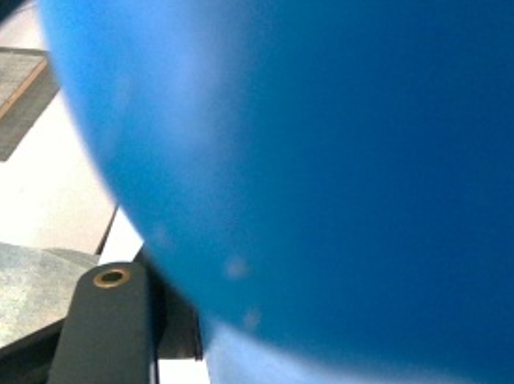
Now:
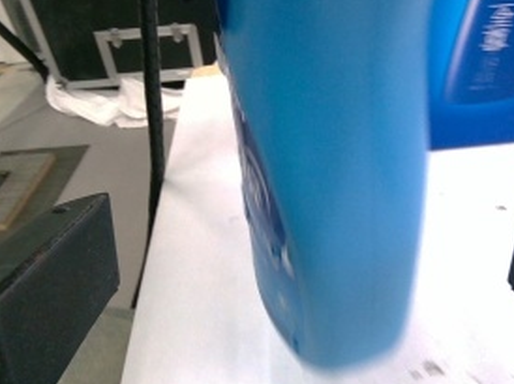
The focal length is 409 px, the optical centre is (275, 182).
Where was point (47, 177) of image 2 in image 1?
[37, 82]
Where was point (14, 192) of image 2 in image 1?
out of view
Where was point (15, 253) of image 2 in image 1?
on the gripper
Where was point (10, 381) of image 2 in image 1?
on the gripper
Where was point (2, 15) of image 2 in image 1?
out of view
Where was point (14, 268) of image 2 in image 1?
on the gripper
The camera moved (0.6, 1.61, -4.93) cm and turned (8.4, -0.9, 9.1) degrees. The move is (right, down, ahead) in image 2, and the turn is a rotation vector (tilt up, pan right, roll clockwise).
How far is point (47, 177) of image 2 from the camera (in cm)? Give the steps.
In image 1: (37, 82)
Lens distortion: small
Corrected for the turn = (37, 82) rotated by (-8.4, 0.9, -9.1) degrees = (42, 181)
Disparity in x = 42 − 47 = -5 px, too small to triangulate
Depth ≈ 159.5 cm
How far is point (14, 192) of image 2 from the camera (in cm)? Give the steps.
In image 1: out of view, so can't triangulate
Depth ≈ 151.3 cm
